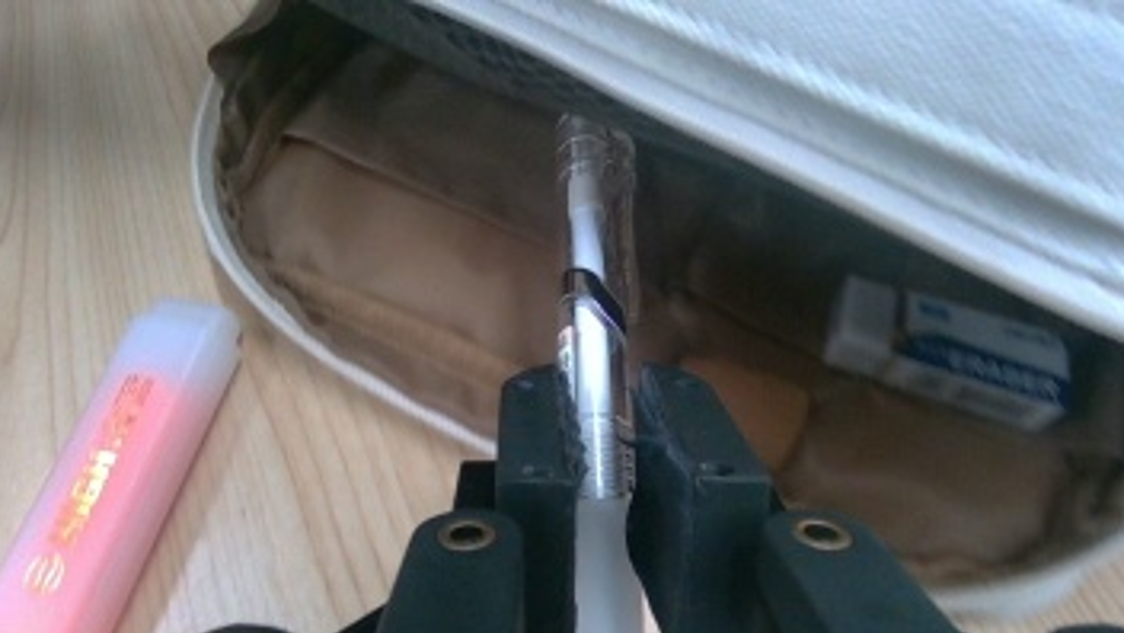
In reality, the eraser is 2.0 centimetres wide.
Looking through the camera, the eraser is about 13.5 centimetres away.
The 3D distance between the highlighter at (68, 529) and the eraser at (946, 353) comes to 17.6 centimetres.
